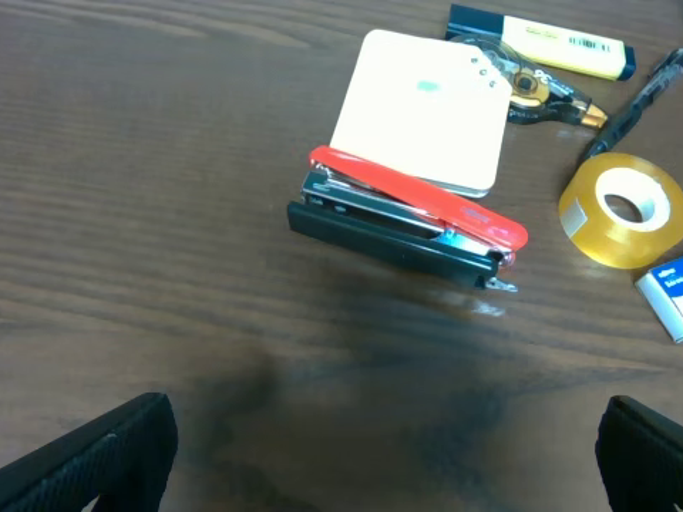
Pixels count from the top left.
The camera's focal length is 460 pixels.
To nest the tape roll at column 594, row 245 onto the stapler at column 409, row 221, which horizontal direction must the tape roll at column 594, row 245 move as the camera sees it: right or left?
Left.
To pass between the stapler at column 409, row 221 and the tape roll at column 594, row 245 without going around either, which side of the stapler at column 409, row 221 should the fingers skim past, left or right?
Right.
